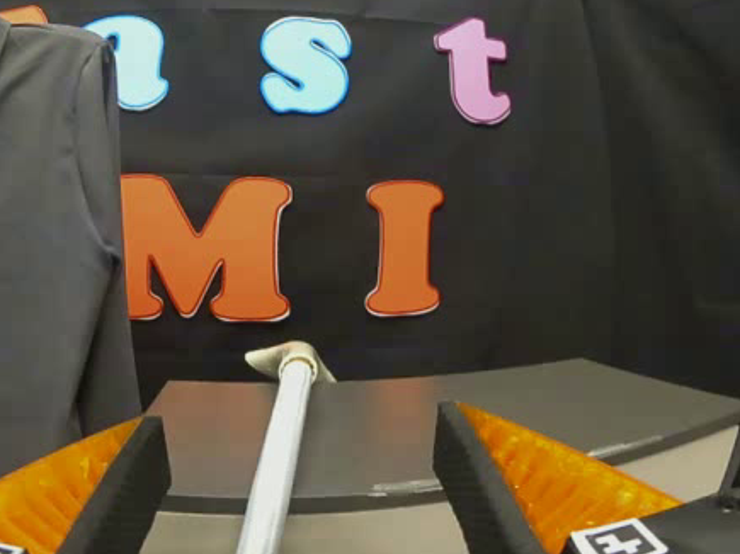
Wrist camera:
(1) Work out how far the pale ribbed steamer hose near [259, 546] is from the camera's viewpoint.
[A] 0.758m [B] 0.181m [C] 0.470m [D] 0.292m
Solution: D
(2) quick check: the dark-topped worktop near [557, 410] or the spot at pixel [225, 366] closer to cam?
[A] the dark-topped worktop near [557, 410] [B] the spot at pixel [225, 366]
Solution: A
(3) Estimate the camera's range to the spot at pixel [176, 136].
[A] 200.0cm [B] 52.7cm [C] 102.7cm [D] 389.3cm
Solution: C
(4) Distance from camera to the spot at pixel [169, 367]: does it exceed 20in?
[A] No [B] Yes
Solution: B
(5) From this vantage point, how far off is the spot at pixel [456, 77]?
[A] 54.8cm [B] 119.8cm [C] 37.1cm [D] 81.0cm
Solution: B
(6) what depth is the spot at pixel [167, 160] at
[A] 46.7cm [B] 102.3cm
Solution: B
